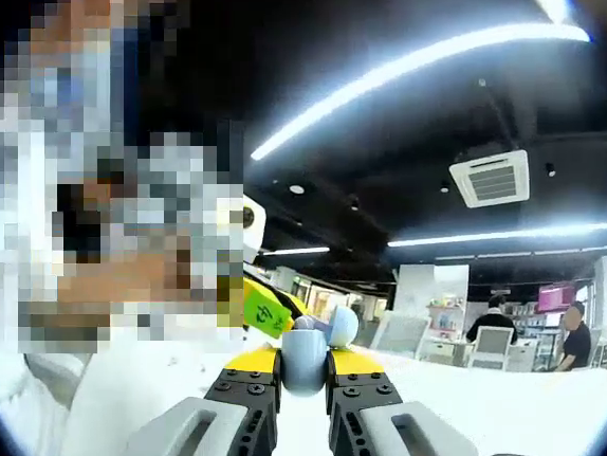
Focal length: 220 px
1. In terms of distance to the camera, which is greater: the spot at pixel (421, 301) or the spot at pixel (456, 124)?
The spot at pixel (421, 301).
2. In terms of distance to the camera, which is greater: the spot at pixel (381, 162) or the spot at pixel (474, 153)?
The spot at pixel (381, 162).
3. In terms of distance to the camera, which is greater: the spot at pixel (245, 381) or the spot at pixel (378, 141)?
The spot at pixel (378, 141).
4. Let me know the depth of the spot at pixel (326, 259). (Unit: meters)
5.64 metres.
